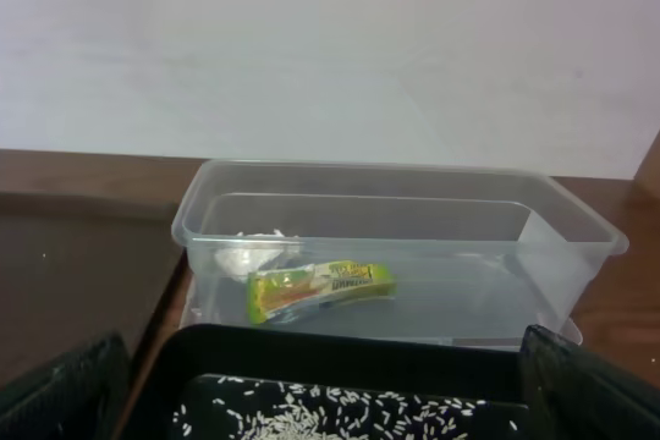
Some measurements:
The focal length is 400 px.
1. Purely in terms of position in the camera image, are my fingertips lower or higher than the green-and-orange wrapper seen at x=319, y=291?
lower
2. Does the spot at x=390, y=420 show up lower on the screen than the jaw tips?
yes
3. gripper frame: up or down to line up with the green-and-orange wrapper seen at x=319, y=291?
down
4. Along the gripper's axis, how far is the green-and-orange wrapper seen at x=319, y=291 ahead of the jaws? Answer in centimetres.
19
